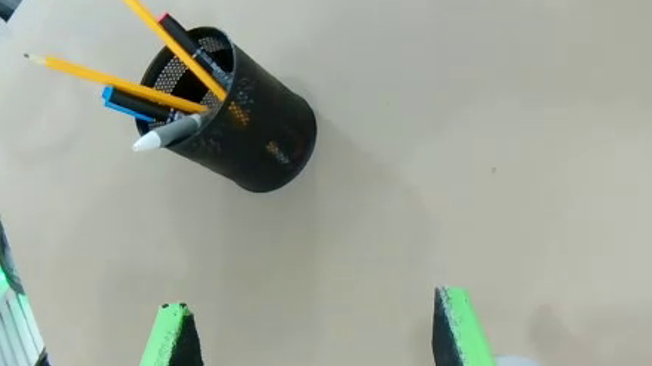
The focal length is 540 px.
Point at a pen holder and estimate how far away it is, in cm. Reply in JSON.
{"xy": [255, 140], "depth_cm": 33.1}
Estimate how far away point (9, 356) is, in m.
0.71
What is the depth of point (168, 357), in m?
0.13
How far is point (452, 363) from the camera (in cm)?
12.7
